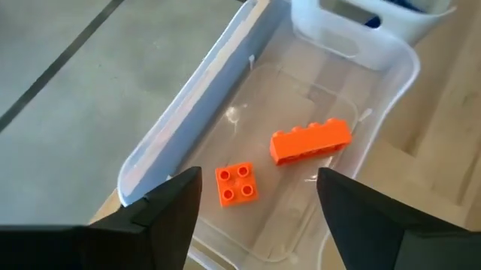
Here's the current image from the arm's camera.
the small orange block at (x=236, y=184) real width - 3.2 centimetres.
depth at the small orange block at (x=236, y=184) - 20.4 centimetres.
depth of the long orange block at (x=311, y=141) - 20.0 centimetres.
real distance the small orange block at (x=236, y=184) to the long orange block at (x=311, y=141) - 7.1 centimetres.
